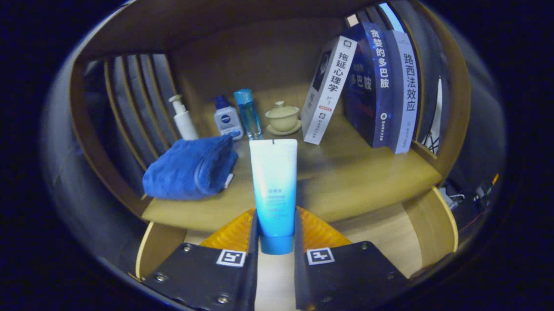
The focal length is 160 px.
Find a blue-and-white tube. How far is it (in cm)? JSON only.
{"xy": [274, 191], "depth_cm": 12.1}
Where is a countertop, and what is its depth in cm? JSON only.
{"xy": [370, 181], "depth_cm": 19.2}
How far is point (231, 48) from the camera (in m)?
0.336
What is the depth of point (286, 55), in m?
0.354
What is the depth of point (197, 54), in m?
0.336
